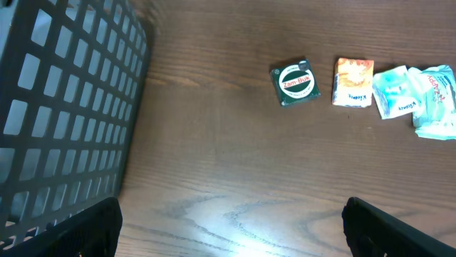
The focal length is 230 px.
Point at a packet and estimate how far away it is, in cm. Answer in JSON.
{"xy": [434, 118], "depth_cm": 34.1}
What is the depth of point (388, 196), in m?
0.365
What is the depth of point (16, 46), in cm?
15.3
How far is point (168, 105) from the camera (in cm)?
40.7
